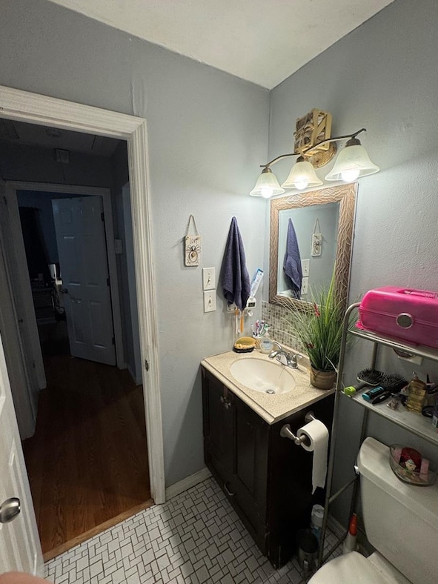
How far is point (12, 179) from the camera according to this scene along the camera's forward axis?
244cm

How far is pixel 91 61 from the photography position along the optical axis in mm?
1096

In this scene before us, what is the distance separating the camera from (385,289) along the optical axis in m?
0.96

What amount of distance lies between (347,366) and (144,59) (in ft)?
5.74

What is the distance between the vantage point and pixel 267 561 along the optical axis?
4.18ft

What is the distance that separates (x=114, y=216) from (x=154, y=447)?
243 centimetres

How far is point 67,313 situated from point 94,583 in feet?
9.25

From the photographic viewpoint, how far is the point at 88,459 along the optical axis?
1.92 m

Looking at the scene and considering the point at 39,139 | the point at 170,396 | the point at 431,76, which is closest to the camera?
the point at 431,76

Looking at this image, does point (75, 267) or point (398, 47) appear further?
point (75, 267)

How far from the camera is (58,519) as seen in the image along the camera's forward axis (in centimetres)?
150

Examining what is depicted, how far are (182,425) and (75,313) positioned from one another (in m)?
2.41

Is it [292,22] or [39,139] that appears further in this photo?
[39,139]

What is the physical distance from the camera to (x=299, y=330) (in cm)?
145

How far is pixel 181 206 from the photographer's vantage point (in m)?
1.39

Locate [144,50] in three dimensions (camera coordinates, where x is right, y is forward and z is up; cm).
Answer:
(-34, 119, 110)

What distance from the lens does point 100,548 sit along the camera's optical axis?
52.9 inches

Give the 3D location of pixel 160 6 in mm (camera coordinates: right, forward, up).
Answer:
(-229, 1020, 1117)

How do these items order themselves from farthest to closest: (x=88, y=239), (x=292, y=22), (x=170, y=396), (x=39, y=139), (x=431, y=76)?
(x=88, y=239), (x=39, y=139), (x=170, y=396), (x=292, y=22), (x=431, y=76)

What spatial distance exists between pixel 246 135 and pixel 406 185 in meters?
0.94

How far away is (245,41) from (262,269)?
3.78 feet

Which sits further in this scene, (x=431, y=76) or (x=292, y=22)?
(x=292, y=22)

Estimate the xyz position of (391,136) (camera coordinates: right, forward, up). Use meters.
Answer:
(0.69, 1.03, 0.62)
